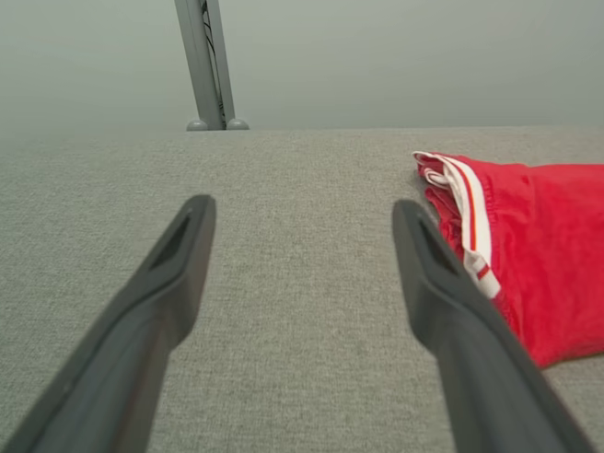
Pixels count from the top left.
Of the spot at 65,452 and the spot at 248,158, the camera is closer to the spot at 65,452.
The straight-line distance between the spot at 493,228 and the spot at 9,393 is 27.7 cm.
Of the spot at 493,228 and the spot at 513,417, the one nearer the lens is the spot at 513,417.
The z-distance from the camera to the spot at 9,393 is 23.8 cm.
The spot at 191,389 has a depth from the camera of 23.3 cm.
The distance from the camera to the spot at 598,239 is 26.1 cm.
